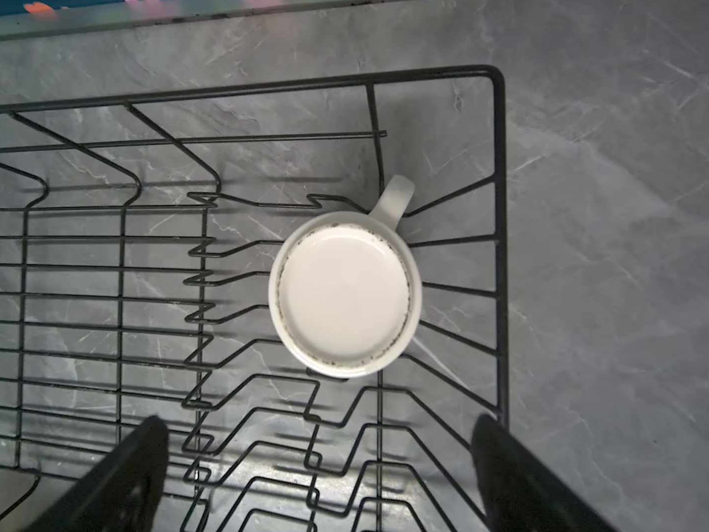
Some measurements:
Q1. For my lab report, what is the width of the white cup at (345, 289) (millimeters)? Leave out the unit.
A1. 77

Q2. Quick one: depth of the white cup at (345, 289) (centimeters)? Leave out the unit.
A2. 17.2

